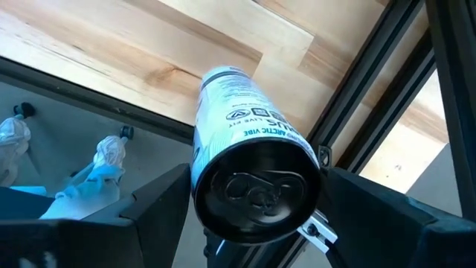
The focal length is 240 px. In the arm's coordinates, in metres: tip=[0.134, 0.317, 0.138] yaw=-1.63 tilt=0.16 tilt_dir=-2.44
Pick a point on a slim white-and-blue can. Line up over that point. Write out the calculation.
Slim white-and-blue can: at (245, 126)
Going straight down, the gripper lands at: (264, 175)
Error right in the image ≈ -0.010 m
Error up in the image ≈ 0.025 m
Image right, in the arm's axes = (cos(yaw), sin(yaw)) = (cos(-1.63), sin(-1.63)) = (-0.059, -0.998)
Image up, in the arm's axes = (-sin(yaw), cos(yaw)) = (0.998, -0.059)
Move = error right * image right + error up * image up = -0.010 * (-0.059, -0.998) + 0.025 * (0.998, -0.059) = (0.026, 0.009) m
New position = tip + move = (0.134, 0.317) + (0.026, 0.009) = (0.160, 0.326) m
Distance to move = sqrt(0.026^2 + 0.009^2) = 0.028 m
Already lined up (within 0.02 m)? 0.028 >= 0.02, so no
